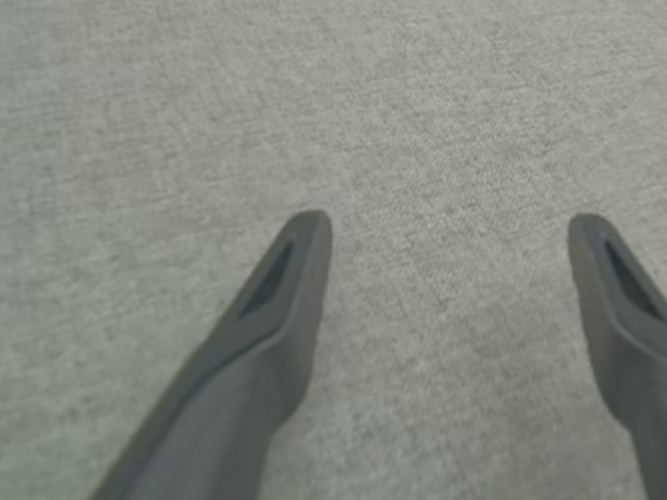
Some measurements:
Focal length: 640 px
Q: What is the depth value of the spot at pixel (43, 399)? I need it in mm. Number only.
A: 106
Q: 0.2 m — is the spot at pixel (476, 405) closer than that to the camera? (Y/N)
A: Y
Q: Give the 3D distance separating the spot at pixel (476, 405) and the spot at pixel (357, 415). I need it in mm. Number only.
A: 19
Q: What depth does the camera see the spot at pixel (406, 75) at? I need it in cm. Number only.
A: 15.7
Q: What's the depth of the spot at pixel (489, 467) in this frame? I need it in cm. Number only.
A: 9.9
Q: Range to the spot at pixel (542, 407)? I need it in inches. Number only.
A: 4.1
